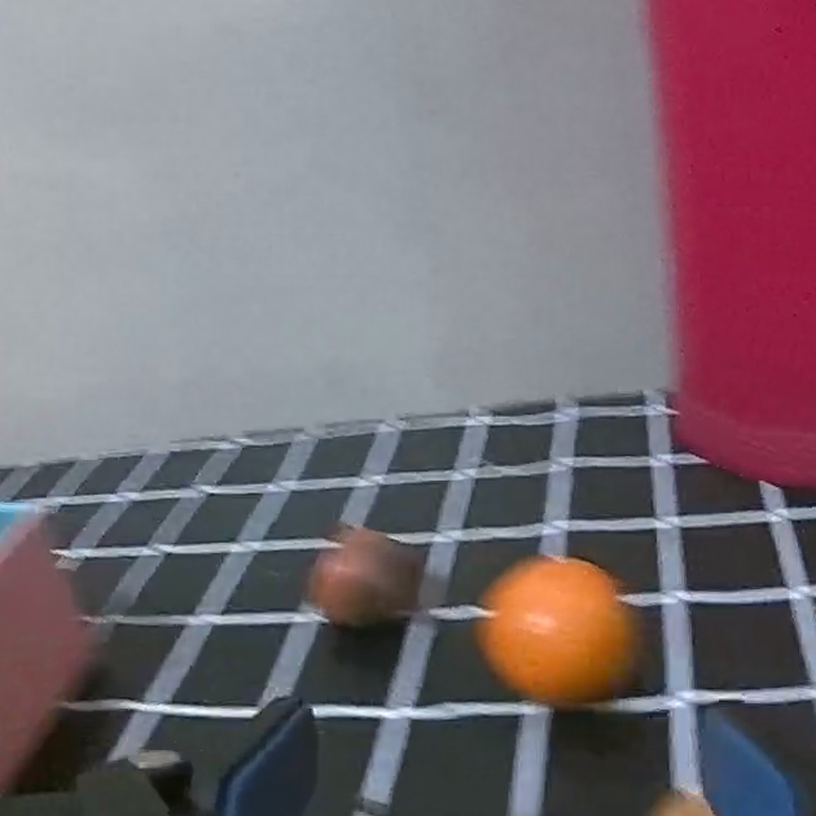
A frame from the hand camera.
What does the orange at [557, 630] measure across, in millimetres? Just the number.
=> 40
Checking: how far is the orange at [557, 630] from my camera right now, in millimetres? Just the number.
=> 234
